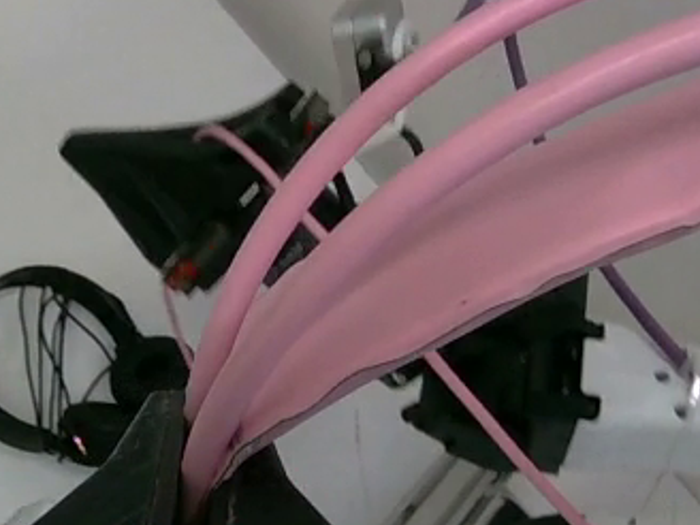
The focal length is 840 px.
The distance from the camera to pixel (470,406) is 40.3 cm.
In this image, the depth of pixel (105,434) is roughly 56.3 cm.
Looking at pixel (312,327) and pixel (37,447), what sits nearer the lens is pixel (312,327).
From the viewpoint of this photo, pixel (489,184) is 10.8 cm away.
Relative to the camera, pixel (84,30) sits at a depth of 79.8 cm.
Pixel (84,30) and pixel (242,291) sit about 75.9 cm from each other.
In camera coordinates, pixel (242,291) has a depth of 11.5 cm.
